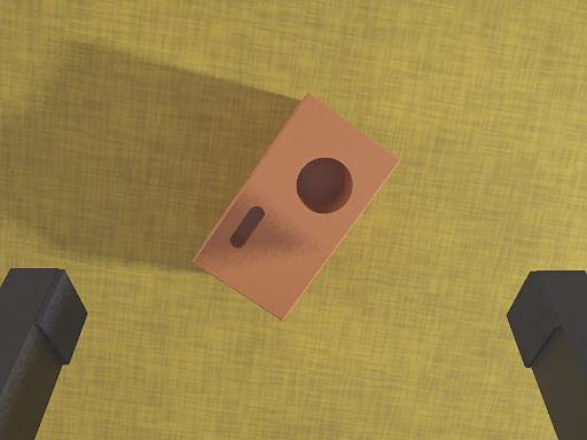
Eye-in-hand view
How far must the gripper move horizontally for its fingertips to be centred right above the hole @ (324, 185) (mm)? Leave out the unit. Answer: 24
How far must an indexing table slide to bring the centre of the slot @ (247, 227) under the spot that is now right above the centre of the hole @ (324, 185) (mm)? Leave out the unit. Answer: 26
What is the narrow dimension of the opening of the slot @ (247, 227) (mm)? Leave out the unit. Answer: 5
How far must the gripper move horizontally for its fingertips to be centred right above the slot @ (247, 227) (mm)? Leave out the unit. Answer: 17
